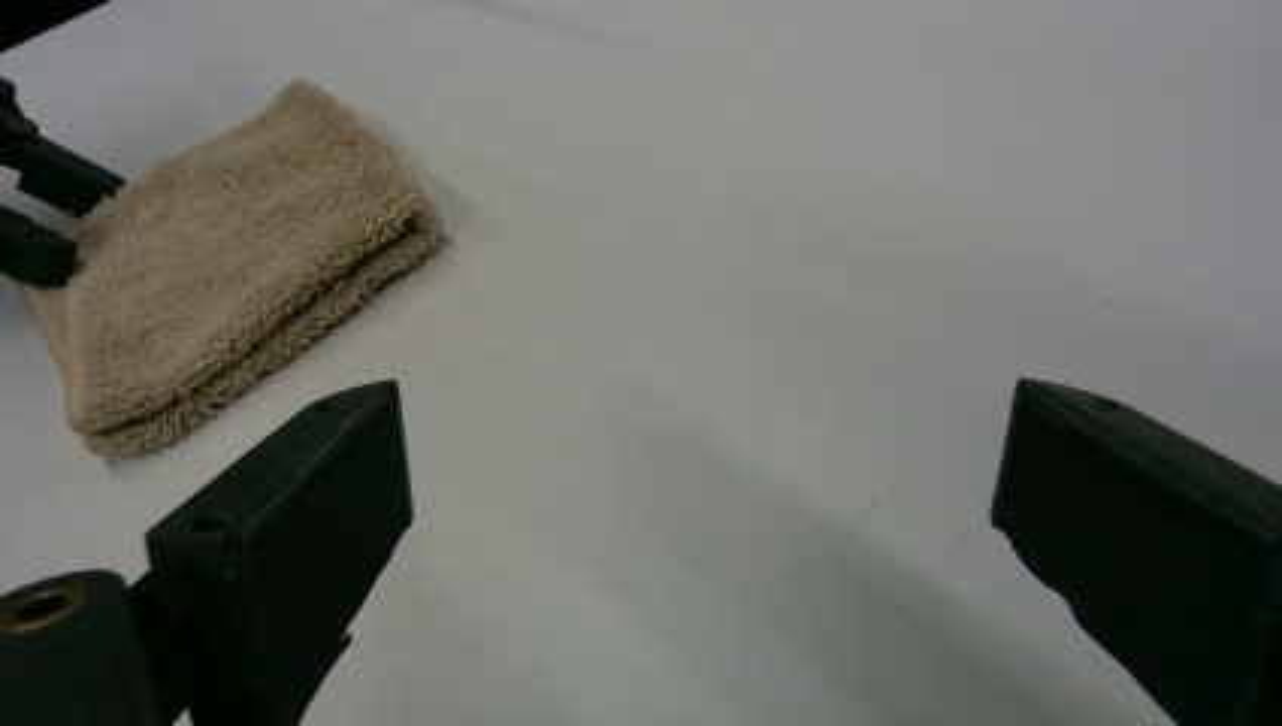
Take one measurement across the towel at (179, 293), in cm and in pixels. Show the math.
Actual size ~ 12.7 cm
Edges: (65, 375), (388, 145)
Apparent size = sqrt((388 - 65)**2 + (375 - 145)**2) = 397 px
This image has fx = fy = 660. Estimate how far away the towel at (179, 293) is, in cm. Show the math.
Distance from the camera = focal length * actual size / apparent size = 660 * 12.7 / 397 = 21.1 cm
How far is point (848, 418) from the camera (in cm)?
15.5
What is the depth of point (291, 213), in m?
0.233
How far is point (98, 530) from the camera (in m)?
0.183
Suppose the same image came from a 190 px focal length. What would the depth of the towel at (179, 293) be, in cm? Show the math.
Distance from the camera = focal length * actual size / apparent size = 190 * 12.7 / 397 = 6.1 cm
